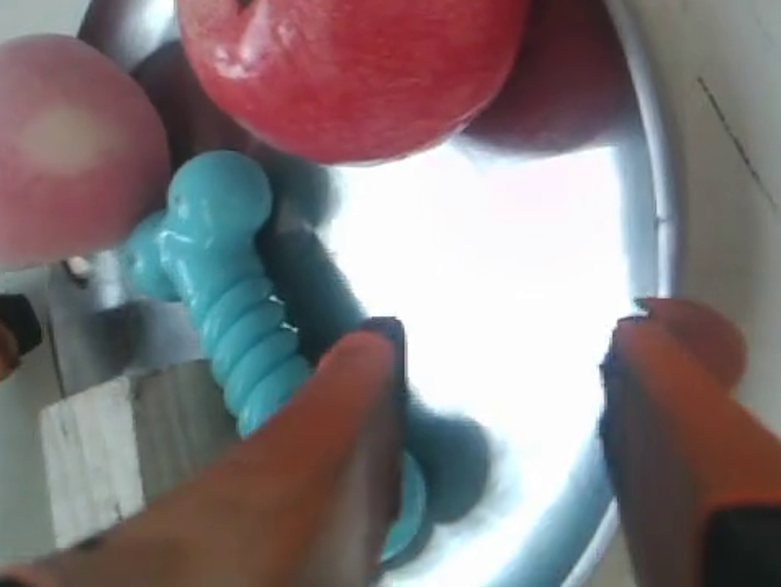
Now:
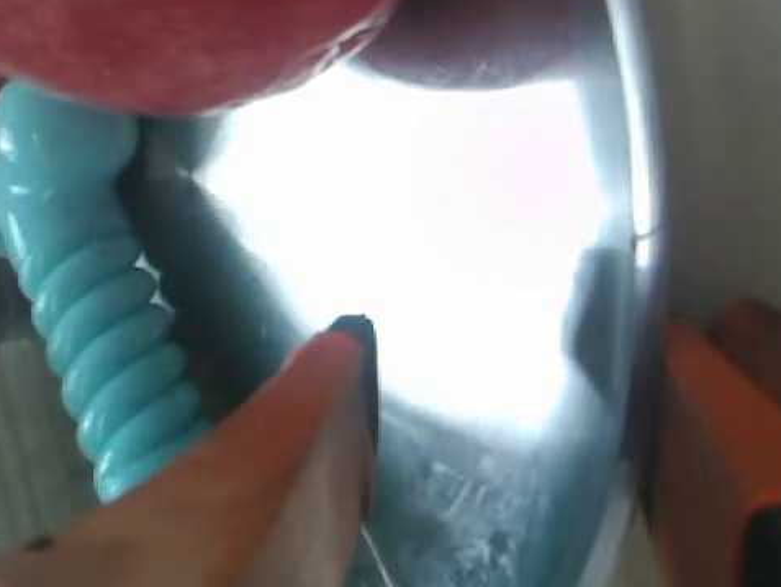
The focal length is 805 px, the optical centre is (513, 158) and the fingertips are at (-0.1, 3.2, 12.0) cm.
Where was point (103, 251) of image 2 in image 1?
[247, 288]
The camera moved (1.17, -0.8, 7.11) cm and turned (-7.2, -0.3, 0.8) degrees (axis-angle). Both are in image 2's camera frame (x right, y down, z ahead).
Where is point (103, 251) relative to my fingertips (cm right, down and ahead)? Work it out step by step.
Match in image 1: (247, 288)
Lens distortion: small
Without the rotation = (247, 288) rotated by (7.2, 0.3, -0.8) degrees = (256, 189)
Disparity in x = 256 - 103 = 153 px
Pixels from centre = 256 - 513 = -257 px
Depth = (focal length · move right - pixels from centre · move ahead) / disparity = (805 · 1.17 - (-257) · 7.11) / 153 = (941.85 - (-1827.27)) / 153 = 2769.12 / 153 = 18.1 cm
Right of the camera = (x - centre x) · depth / focal length = (103 - 513) · 18.1 / 805 = -9.2 cm
Down from the camera = (y - centre y) · depth / focal length = (251 - 158) · 18.1 / 805 = 2.1 cm
Offset = (right, down, depth) - fingertips = (-9.2, 2.1, 18.1) - (-0.1, 3.2, 12.0) = (-9.1, -1.1, 6.1) cm
If I closed now, would that point be between the fingertips? no
